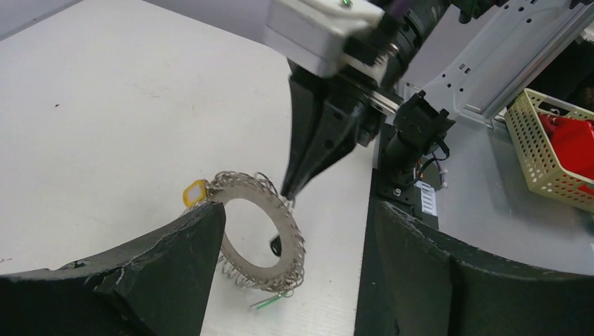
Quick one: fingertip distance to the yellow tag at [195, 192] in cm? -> 21.0
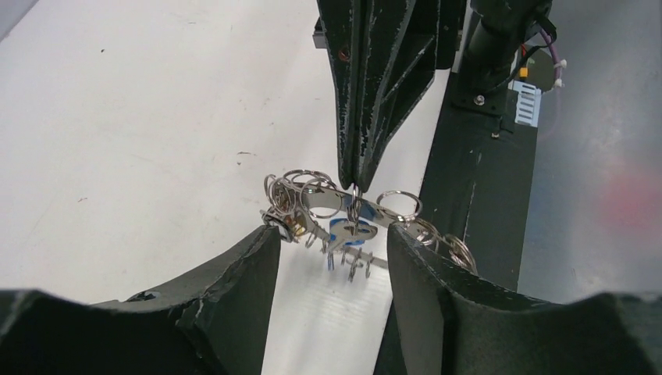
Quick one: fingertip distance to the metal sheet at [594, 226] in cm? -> 39.3
